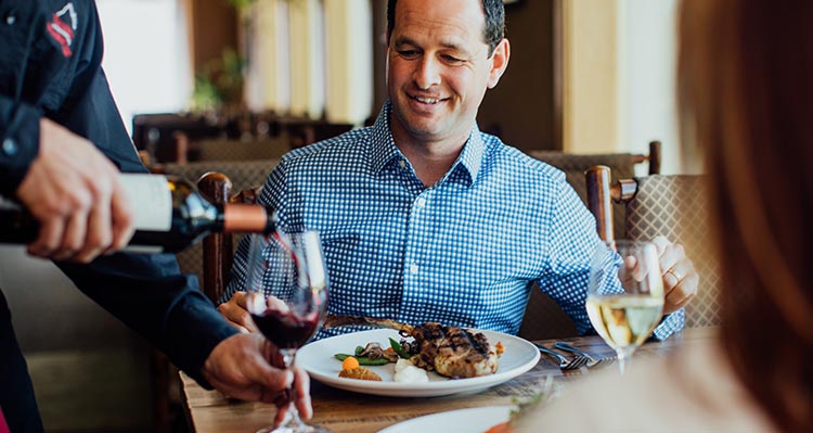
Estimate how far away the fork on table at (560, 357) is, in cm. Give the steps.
Edge pixels: (534, 345), (589, 360)
True size: about 9.0 cm
Size in the image = sqrt((589 - 534)^2 + (360 - 345)^2) = 57 px
Focal length: about 940 px
Depth = focal length * true size / size in the image = 940 * 9.0 / 57 = 148.4 cm
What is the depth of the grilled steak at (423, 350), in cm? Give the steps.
Edge pixels: (323, 324), (500, 356)
True size: about 26.4 cm
Size in the image = sqrt((500 - 323)^2 + (356 - 324)^2) = 180 px
Depth = focal length * true size / size in the image = 940 * 26.4 / 180 = 137.9 cm
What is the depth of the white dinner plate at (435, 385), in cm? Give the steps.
Edge pixels: (297, 356), (538, 362)
True size: about 36.0 cm
Size in the image = sqrt((538 - 297)^2 + (362 - 356)^2) = 241 px
Depth = focal length * true size / size in the image = 940 * 36.0 / 241 = 140.4 cm
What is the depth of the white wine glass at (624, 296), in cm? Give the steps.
Edge pixels: (622, 240), (622, 368)
True size: about 17.0 cm
Size in the image = 368 - 240 = 128 px
Depth = focal length * true size / size in the image = 940 * 17.0 / 128 = 124.8 cm
